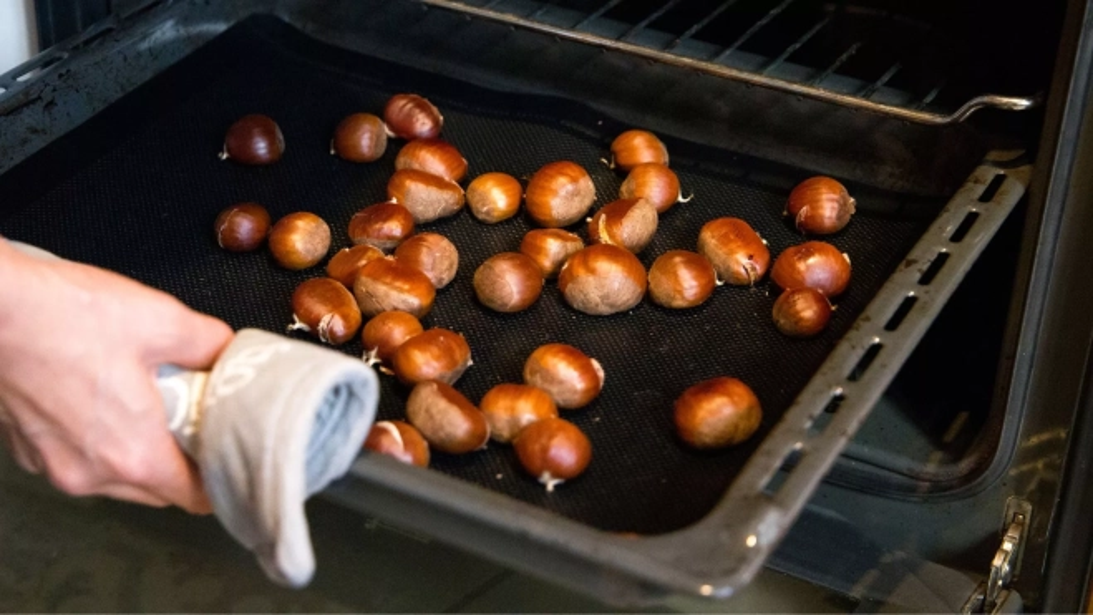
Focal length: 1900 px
Let me know the depth of the chestnut at (x=602, y=280). Report lengths in cm. Number only.
75.3
I'm curious how wide the chestnut at (x=602, y=280) is. Report lengths in cm. Number only.
3.5
